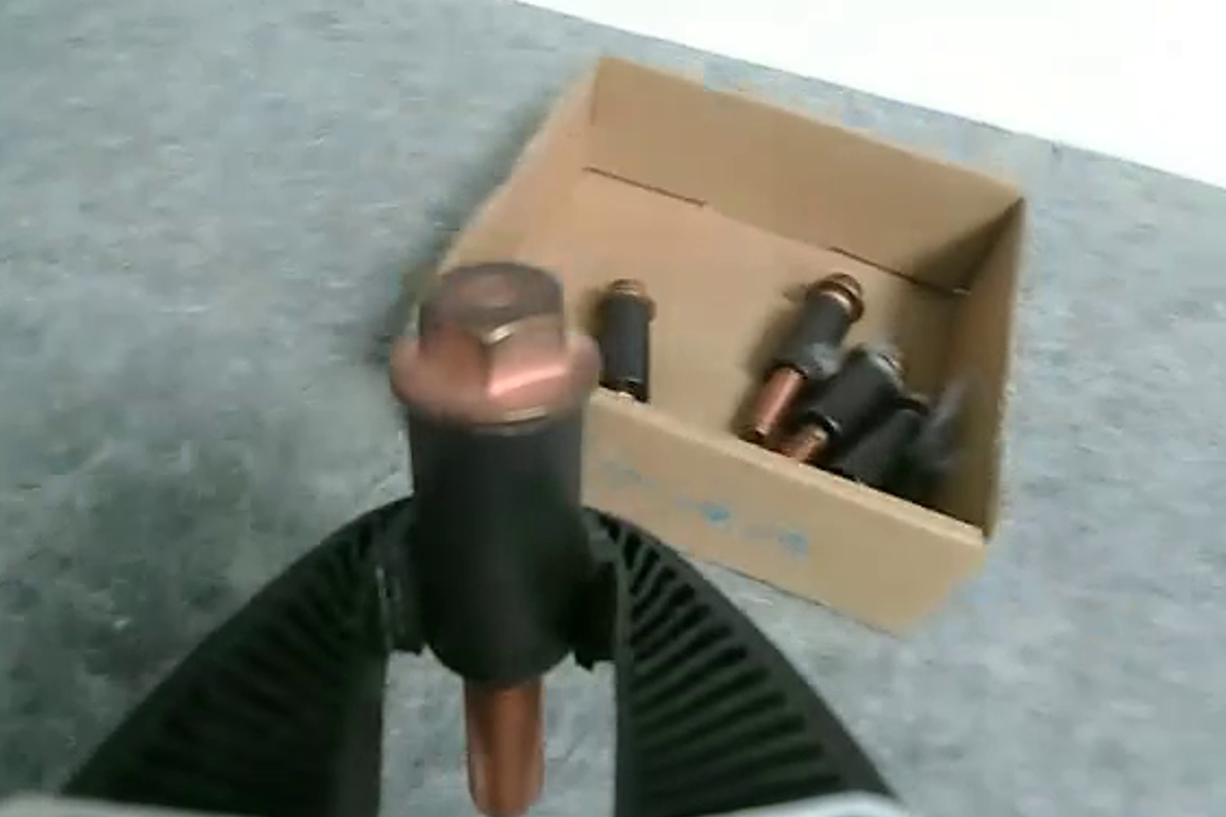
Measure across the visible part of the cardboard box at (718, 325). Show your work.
Actual size: about 15.3 cm
Edges: (460, 235), (1001, 425)
Size in the image = sqrt((1001 - 460)^2 + (425 - 235)^2) = 573 px
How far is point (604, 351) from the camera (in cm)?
30.5
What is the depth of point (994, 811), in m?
0.235
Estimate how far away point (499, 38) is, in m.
0.453
